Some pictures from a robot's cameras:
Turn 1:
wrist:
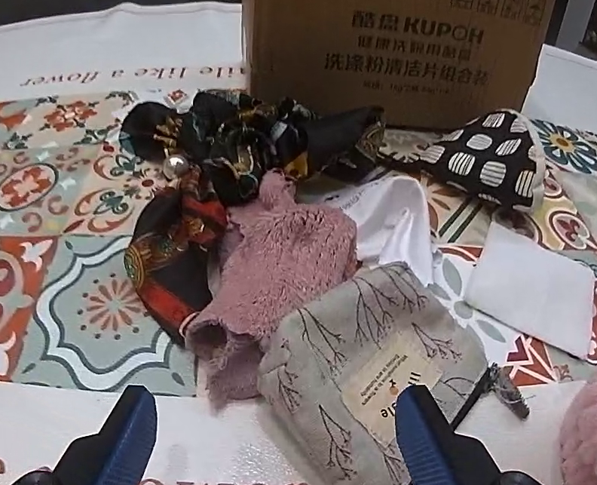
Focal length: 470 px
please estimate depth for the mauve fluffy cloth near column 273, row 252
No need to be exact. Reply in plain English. It's roughly 206 mm from the lens.
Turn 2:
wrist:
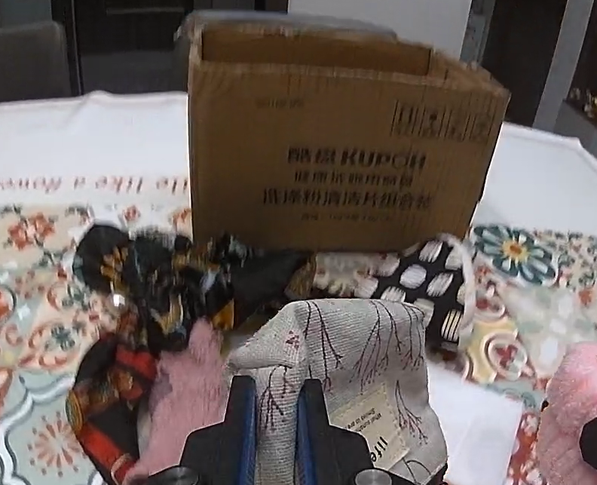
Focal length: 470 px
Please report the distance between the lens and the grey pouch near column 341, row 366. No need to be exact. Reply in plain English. 138 mm.
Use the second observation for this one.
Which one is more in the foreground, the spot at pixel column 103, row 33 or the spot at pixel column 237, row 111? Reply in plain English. The spot at pixel column 237, row 111.
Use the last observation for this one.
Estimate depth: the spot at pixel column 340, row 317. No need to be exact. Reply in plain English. The depth is 140 mm.
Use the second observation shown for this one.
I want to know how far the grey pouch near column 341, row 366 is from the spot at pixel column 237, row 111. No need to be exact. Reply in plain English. It's about 201 mm.
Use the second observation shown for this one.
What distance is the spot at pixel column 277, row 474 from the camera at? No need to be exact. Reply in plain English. Maybe 113 mm.
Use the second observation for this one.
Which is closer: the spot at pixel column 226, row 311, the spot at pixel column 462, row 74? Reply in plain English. It looks like the spot at pixel column 226, row 311 is nearer.
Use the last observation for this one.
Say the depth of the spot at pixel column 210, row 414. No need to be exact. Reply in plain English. Depth: 216 mm.
